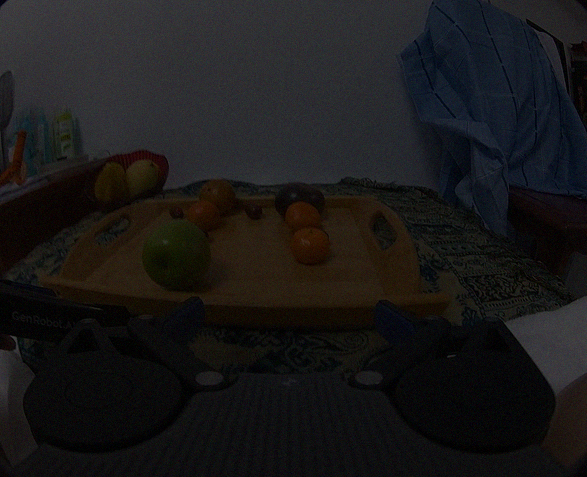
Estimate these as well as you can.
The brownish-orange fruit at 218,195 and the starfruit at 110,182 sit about 29.7 cm from each other.
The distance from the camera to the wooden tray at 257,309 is 18.2 cm.
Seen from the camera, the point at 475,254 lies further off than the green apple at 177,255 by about 8.8 cm.
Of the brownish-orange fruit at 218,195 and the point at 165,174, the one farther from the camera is the point at 165,174.
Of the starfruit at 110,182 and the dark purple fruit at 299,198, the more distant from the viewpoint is the starfruit.
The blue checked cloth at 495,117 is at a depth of 51.7 cm.
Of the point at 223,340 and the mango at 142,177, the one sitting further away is the mango at 142,177.
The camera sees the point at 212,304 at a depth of 18.4 cm.
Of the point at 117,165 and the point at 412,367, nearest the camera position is the point at 412,367.
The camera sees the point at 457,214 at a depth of 43.0 cm.
